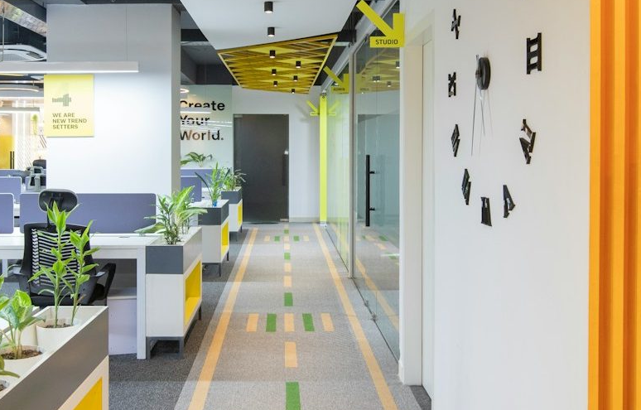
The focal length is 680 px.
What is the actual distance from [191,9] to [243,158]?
32.2 feet

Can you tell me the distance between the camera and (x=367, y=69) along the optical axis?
7246 millimetres

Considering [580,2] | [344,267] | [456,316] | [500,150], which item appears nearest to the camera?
[580,2]

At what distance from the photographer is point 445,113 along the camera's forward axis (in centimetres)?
360

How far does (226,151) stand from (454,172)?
12.7 metres

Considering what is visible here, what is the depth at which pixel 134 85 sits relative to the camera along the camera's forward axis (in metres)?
7.07

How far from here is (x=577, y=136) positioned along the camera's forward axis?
1.97 m

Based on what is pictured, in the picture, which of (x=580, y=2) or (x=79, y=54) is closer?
(x=580, y=2)

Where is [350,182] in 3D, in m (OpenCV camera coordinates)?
(0.38, -0.31, 8.77)

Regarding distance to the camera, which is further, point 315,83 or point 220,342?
point 315,83

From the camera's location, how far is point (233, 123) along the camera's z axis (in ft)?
51.5

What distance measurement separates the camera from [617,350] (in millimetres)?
1975

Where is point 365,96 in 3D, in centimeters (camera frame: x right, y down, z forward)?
(49, -120, 734)

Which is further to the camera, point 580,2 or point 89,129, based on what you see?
point 89,129

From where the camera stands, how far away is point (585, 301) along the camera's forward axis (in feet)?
6.46

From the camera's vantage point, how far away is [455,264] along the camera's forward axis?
3.46 metres

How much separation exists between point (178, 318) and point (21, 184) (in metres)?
5.47

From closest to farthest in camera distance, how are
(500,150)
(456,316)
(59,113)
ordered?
(500,150)
(456,316)
(59,113)

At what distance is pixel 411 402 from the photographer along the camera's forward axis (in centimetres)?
466

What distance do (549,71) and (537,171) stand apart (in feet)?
1.11

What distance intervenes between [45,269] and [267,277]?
628 cm

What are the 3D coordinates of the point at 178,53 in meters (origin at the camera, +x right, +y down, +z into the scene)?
(-1.63, -1.74, 7.51)

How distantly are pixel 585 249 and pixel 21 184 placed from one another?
9303 mm
